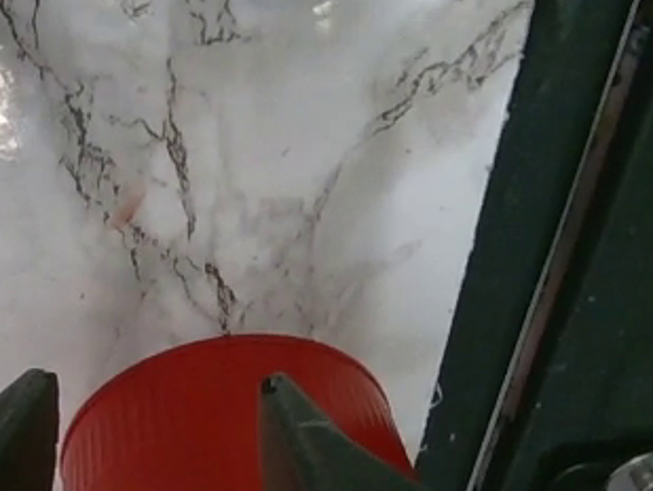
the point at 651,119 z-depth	22.1cm.
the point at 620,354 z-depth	27.9cm.
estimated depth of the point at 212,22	17.2cm.
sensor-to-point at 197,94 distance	18.1cm.
